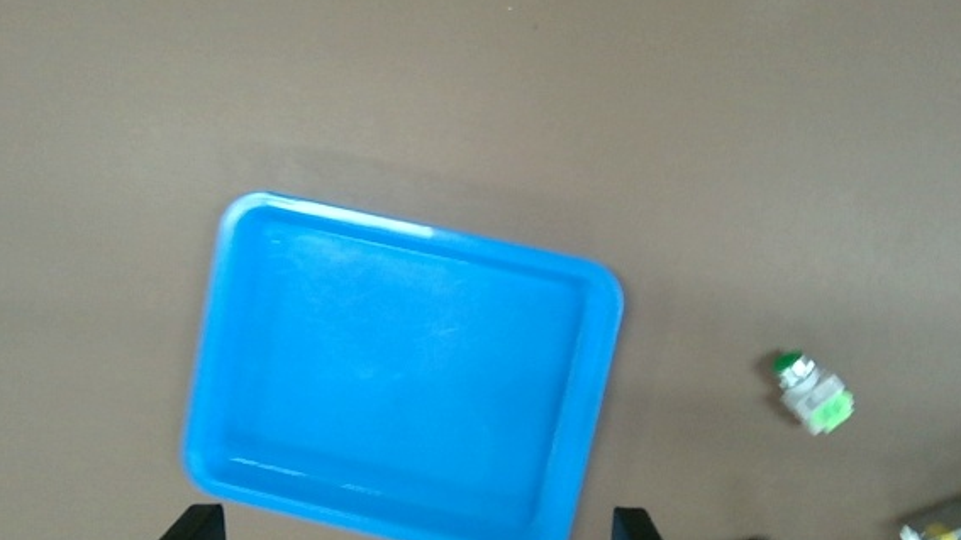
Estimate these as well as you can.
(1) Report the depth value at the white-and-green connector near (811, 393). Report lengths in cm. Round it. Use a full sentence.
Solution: The white-and-green connector near (811, 393) has a depth from the camera of 52 cm.
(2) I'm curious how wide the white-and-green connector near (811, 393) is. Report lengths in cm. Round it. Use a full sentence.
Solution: The estimated width of the white-and-green connector near (811, 393) is 4 cm.
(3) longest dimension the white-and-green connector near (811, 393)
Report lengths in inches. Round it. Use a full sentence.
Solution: The span of the white-and-green connector near (811, 393) along its longest direction is 3 in.
